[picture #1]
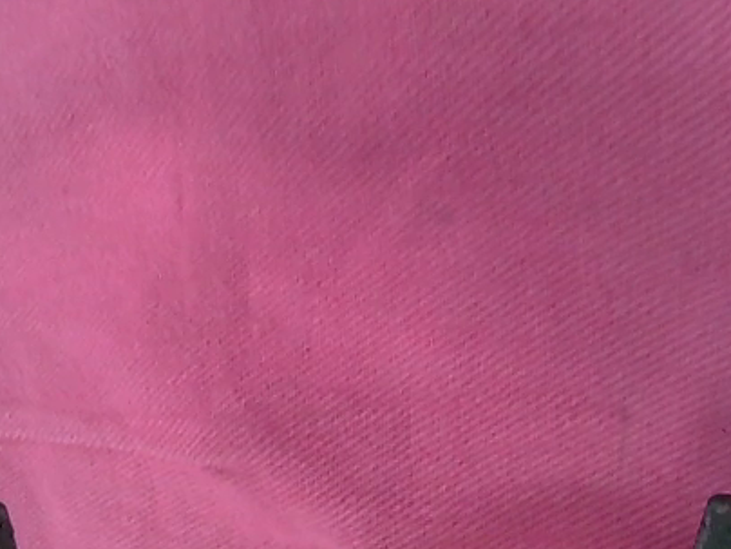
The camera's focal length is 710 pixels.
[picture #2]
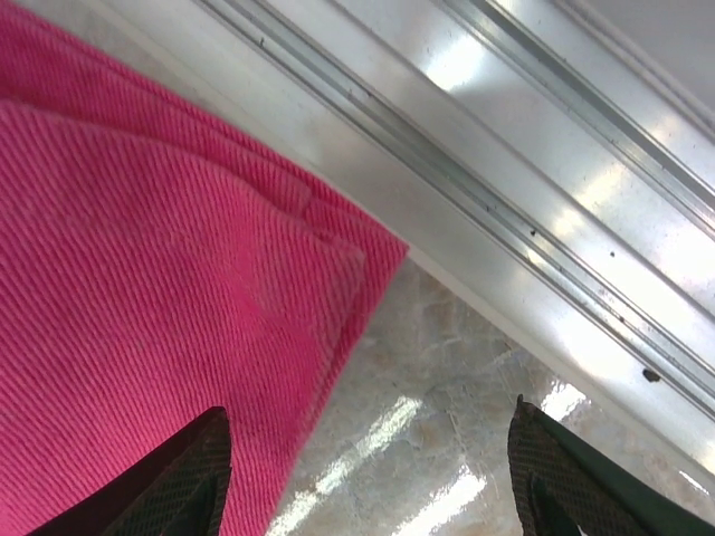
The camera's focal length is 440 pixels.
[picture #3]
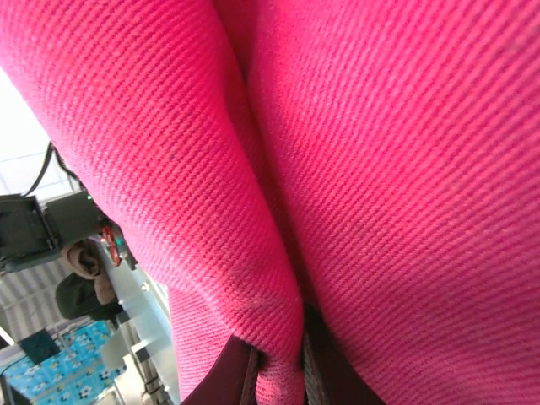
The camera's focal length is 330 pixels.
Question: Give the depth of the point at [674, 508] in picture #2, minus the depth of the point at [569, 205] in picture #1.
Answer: -0.050 meters

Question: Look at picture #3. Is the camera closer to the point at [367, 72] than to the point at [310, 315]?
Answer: Yes

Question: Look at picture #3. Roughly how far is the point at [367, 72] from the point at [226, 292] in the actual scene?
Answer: About 0.052 meters

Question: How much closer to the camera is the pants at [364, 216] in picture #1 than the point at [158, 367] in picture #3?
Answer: 0.605 meters

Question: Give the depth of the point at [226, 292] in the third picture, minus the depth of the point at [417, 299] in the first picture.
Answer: -0.043 meters

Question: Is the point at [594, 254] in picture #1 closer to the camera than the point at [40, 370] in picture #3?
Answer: Yes

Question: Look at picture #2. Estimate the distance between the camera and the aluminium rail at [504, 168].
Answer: About 0.094 meters

